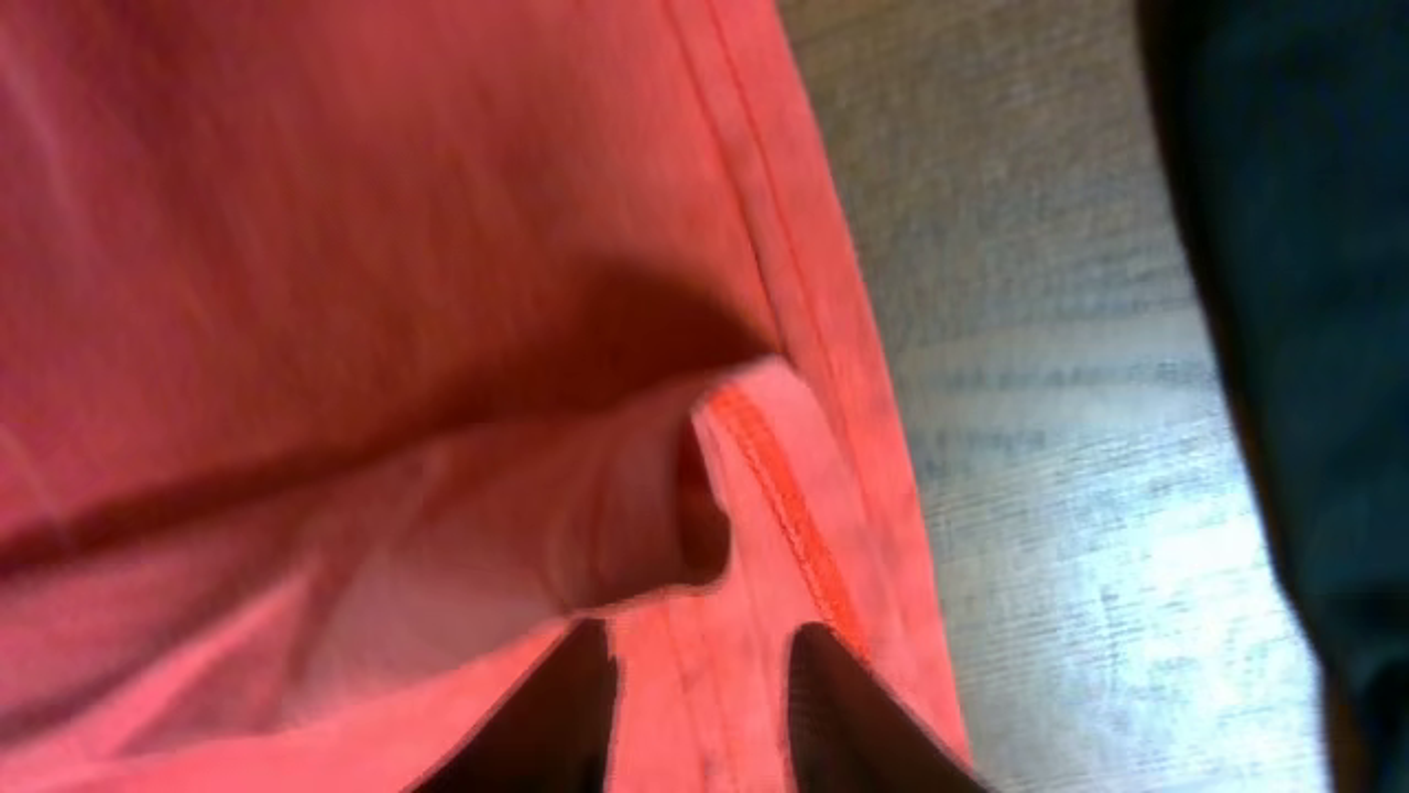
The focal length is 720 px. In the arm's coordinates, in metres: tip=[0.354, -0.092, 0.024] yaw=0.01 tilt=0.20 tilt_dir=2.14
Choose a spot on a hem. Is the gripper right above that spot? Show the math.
Hem: at (749, 529)
Spot straight below the gripper: (716, 554)
Gap right in the picture ~ 0.006 m
Gap up in the picture ~ 0.004 m
Picture right, in the arm's axes = (cos(yaw), sin(yaw)) = (cos(0.01), sin(0.01)) = (1.000, 0.010)
Picture up, in the arm's axes = (-sin(yaw), cos(yaw)) = (-0.010, 1.000)
Move = gap right * picture right + gap up * picture up = 0.006 * (1.000, 0.010) + 0.004 * (-0.010, 1.000) = (0.006, 0.004) m
Goal = tip + move = (0.354, -0.092) + (0.006, 0.004) = (0.360, -0.088) m
Length of the move = sqrt(0.006**2 + 0.004**2) = 0.007 m
Lined up (within 0.02 m)? 0.007 < 0.02, so yes
